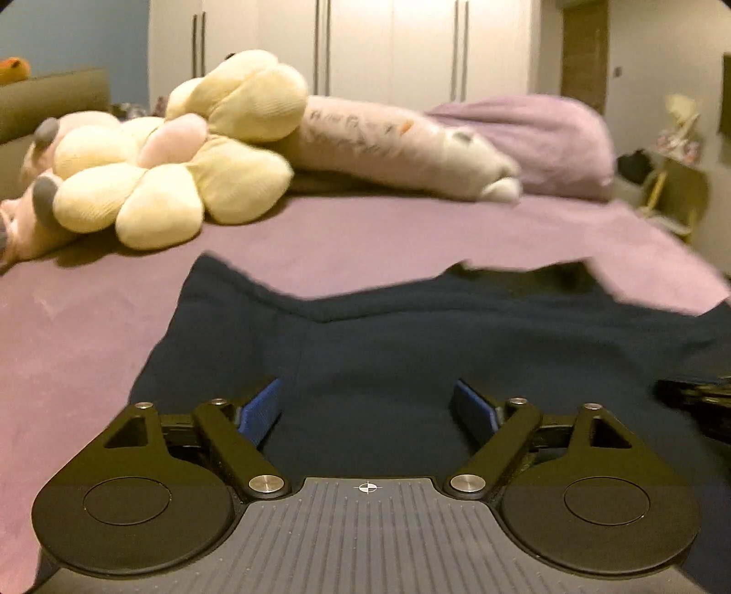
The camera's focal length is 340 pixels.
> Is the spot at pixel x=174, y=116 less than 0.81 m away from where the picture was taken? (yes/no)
yes
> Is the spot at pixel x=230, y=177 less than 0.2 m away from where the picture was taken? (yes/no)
no
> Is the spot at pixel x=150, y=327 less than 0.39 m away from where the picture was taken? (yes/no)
yes
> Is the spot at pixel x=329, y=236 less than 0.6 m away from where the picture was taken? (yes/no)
yes
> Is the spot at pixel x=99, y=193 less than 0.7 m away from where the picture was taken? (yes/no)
yes
